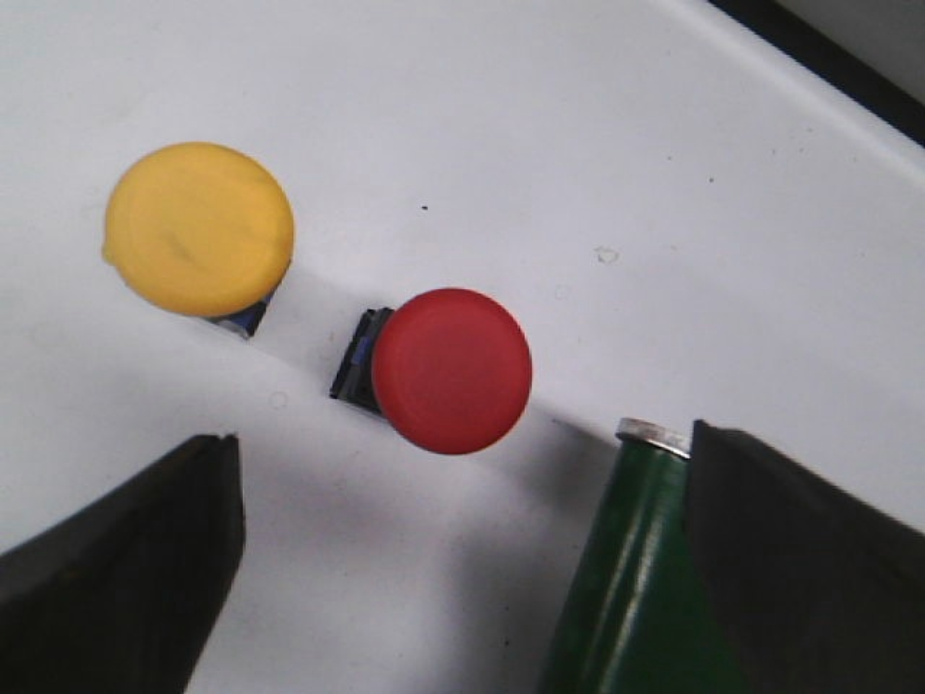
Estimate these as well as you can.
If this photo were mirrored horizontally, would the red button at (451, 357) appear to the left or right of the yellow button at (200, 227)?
Left
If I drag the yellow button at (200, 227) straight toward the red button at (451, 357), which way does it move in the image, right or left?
Right
